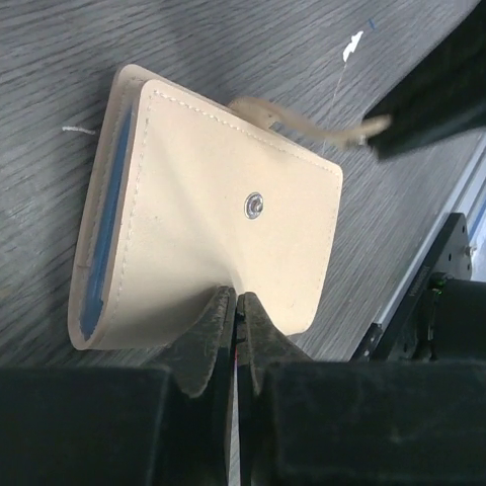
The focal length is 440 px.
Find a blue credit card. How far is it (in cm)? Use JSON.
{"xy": [93, 303], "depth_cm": 11.5}
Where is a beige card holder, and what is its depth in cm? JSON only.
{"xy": [210, 213], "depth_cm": 13.5}
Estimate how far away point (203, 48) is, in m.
0.153
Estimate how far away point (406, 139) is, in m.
0.113
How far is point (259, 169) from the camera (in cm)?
14.8
